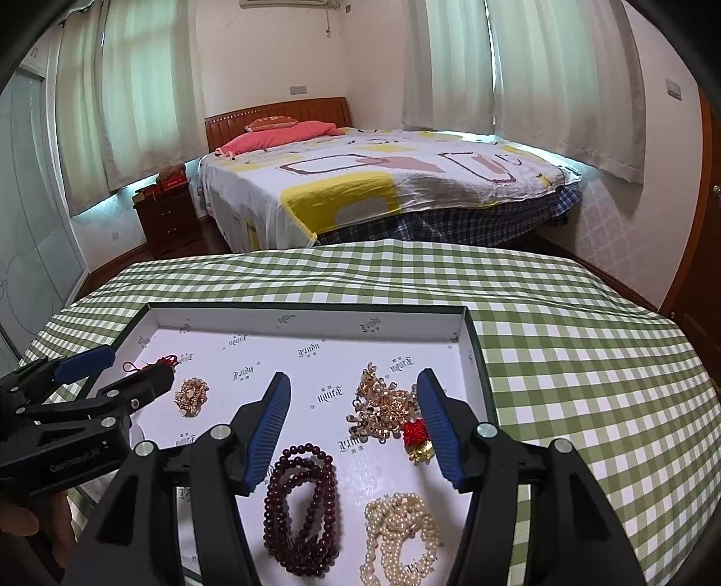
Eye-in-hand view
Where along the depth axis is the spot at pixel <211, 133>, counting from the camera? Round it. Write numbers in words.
Six feet
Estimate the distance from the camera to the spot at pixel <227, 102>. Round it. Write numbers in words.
Five feet
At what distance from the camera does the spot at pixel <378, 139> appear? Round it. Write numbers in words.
Four feet
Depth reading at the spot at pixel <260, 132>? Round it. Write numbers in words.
Five feet
